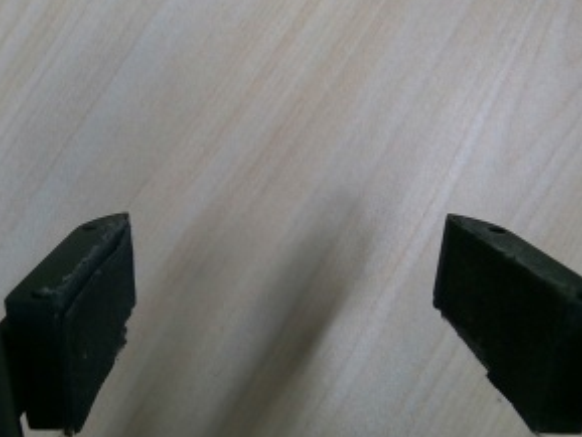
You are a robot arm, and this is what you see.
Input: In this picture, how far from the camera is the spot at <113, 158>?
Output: 0.125m
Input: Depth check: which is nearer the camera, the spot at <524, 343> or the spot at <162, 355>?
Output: the spot at <524, 343>
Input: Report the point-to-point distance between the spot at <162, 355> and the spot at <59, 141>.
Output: 0.070m
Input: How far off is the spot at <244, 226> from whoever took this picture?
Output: 0.132m
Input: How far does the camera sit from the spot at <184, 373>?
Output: 0.127m
